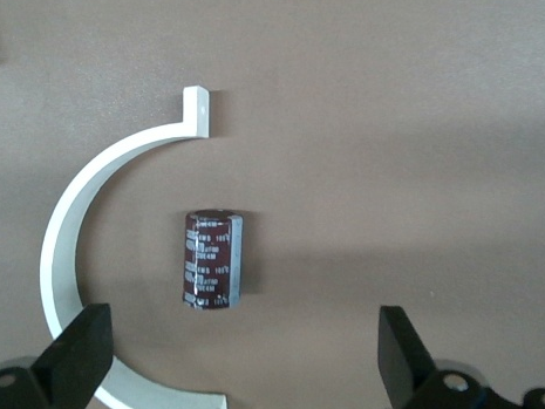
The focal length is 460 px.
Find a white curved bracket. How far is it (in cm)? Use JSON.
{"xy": [158, 408], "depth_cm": 24.6}
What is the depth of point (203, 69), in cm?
24.7
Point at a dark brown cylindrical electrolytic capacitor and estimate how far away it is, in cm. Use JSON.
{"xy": [213, 230], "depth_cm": 22.3}
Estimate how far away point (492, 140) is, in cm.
23.9
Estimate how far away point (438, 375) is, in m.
0.108
